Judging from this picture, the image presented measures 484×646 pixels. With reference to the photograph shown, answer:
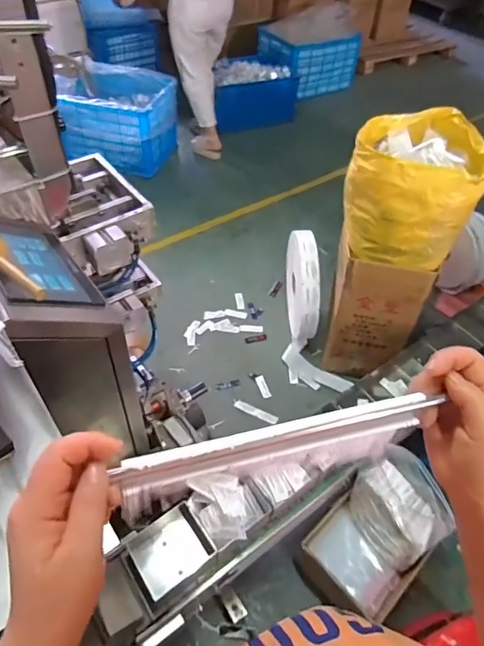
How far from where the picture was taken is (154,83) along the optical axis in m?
2.544

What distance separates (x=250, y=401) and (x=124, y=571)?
29.70 inches

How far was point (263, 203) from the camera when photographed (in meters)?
2.322

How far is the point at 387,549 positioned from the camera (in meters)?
1.230

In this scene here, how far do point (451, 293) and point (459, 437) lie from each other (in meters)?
1.852

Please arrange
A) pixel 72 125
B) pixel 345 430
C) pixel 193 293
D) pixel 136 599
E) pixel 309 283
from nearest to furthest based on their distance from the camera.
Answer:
pixel 345 430 < pixel 136 599 < pixel 309 283 < pixel 193 293 < pixel 72 125

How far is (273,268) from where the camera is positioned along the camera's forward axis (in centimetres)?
206.9

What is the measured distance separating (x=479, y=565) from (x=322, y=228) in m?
2.142

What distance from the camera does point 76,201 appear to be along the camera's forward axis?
96.7 centimetres

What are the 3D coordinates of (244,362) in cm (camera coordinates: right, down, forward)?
(1.0, 14.1, 174.7)

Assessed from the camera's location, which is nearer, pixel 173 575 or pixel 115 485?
pixel 115 485

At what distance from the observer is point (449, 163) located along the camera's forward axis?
1264 millimetres

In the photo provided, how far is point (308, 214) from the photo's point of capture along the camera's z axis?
2.364 meters

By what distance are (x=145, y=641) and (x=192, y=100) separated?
243.1 centimetres

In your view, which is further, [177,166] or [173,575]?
[177,166]

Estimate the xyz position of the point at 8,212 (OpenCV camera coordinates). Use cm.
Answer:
(-36.6, -17.5, 71.3)

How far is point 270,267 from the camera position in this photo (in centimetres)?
206.9

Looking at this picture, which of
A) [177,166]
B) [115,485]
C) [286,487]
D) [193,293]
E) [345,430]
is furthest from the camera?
[177,166]

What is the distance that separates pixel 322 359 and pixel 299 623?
56.57 inches

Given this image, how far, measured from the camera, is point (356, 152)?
120.1 centimetres

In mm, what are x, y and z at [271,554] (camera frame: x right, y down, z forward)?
(84, 649, 1344)

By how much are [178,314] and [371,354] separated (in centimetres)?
76.8

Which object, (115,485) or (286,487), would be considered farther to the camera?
(286,487)
